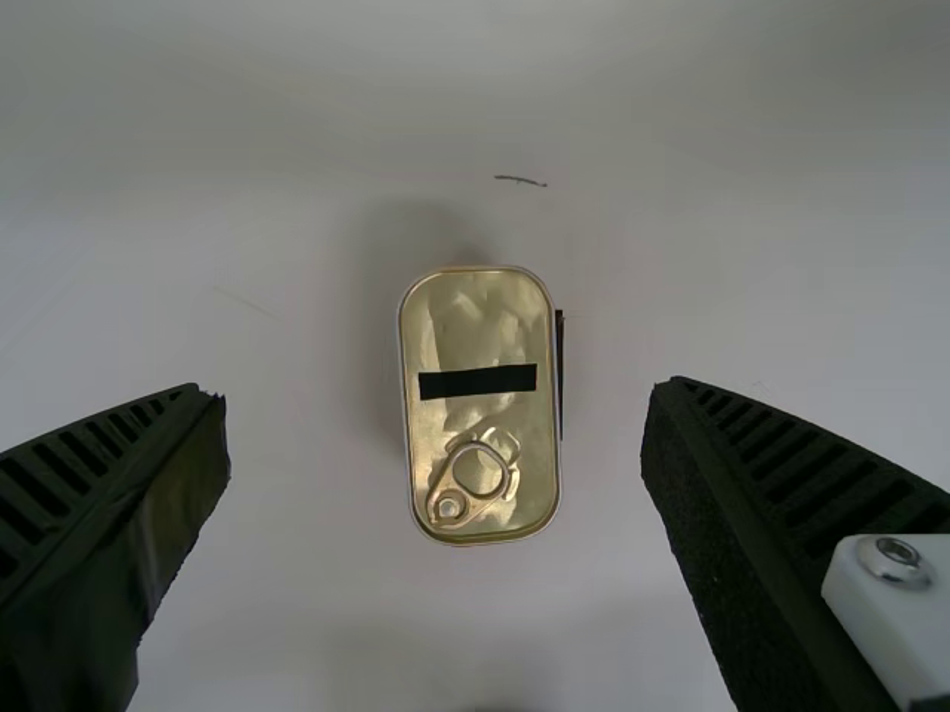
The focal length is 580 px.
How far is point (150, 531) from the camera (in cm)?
8.4
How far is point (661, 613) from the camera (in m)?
0.272
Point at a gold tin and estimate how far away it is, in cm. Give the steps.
Location: (477, 325)
Edges: (473, 267), (489, 541)
Span in pixels = sqrt((489 - 473)**2 + (541 - 267)**2) = 274 px
Physical span ~ 9.6 cm
Depth = focal length * physical span / span in pixels = 580 * 9.6 / 274 = 20.3 cm
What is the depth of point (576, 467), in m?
0.262
